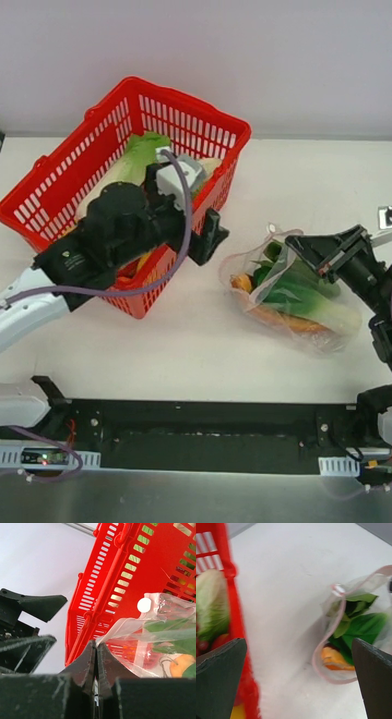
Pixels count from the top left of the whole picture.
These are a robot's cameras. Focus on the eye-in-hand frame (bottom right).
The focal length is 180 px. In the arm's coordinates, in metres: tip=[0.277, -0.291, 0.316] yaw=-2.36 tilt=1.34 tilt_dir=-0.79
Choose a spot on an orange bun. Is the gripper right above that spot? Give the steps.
Orange bun: at (334, 660)
Spot straight below the gripper: (294, 685)
Error right in the image ≈ 0.066 m
Error up in the image ≈ 0.029 m
Image right, in the arm's axes = (cos(yaw), sin(yaw)) = (cos(-2.36), sin(-2.36)) = (-0.710, -0.704)
Image up, in the arm's axes = (-sin(yaw), cos(yaw)) = (0.704, -0.710)
Move = error right * image right + error up * image up = 0.066 * (-0.710, -0.704) + 0.029 * (0.704, -0.710) = (-0.026, -0.067) m
New position = tip + move = (0.277, -0.291) + (-0.026, -0.067) = (0.251, -0.358) m
Distance to move = sqrt((-0.026)^2 + (-0.067)^2) = 0.072 m
Lined up (within 0.02 m)? 0.072 >= 0.02, so no
